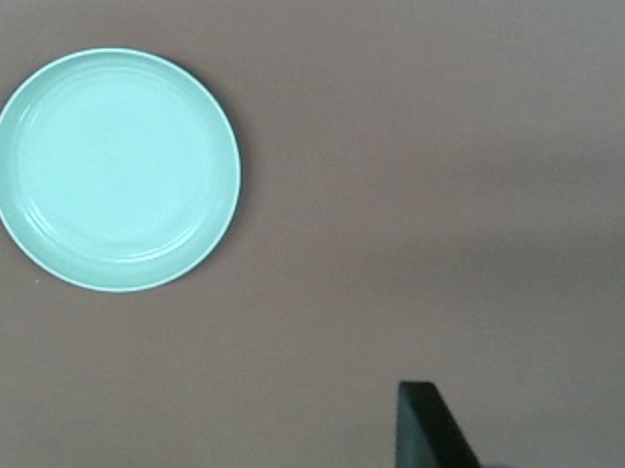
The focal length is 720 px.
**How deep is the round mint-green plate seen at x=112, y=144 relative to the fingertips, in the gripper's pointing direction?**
That'd be 0.426 meters.

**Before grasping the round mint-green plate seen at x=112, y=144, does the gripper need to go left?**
yes

